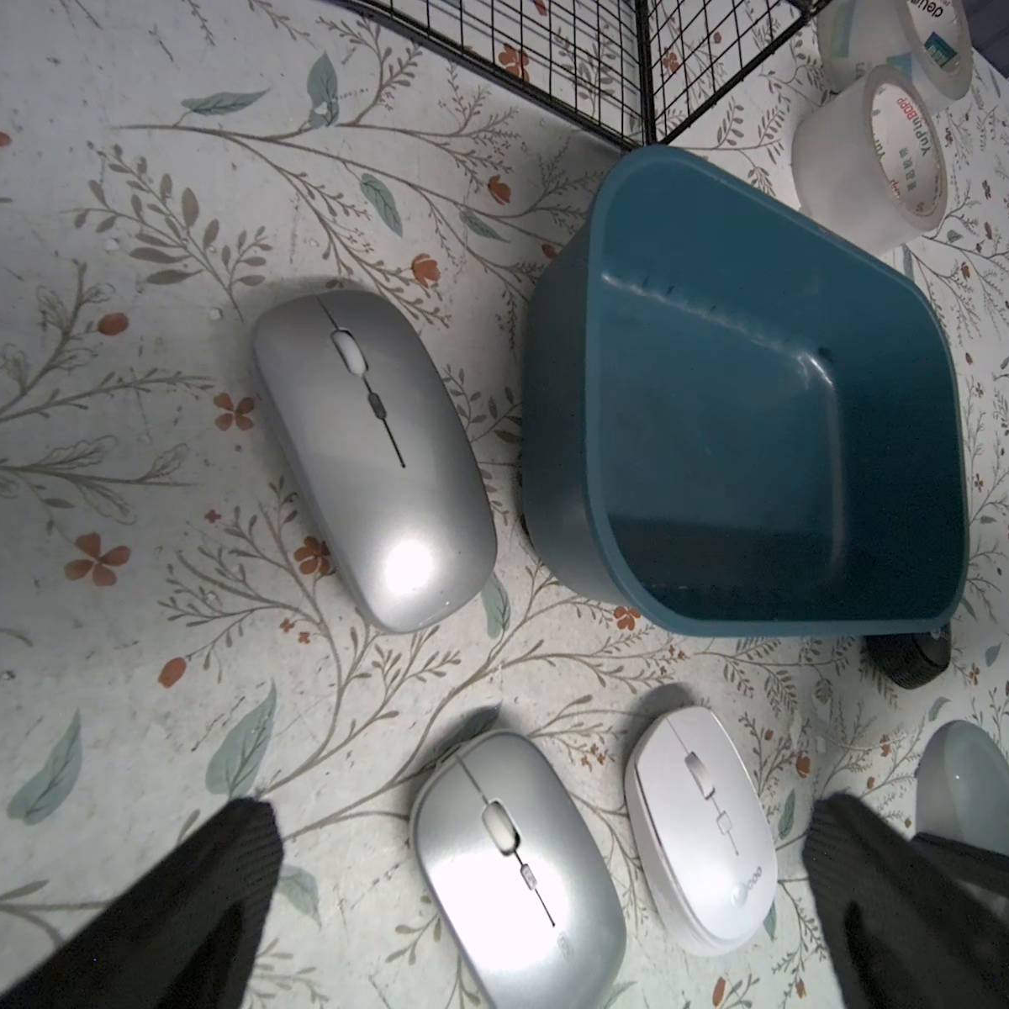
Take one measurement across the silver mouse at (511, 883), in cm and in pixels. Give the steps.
True span ≈ 5.6 cm
Edge pixels: (444, 917), (594, 843)
Apparent span = sqrt((594 - 444)^2 + (917 - 843)^2) = 167 px
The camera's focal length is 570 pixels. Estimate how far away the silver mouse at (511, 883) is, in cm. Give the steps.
Depth = focal length * true span / apparent span = 570 * 5.6 / 167 = 19.1 cm
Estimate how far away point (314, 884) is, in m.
0.178
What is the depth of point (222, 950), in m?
0.082
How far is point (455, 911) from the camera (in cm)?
18.2
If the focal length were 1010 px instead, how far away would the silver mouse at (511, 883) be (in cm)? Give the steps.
Depth = focal length * true span / apparent span = 1010 * 5.6 / 167 = 33.9 cm
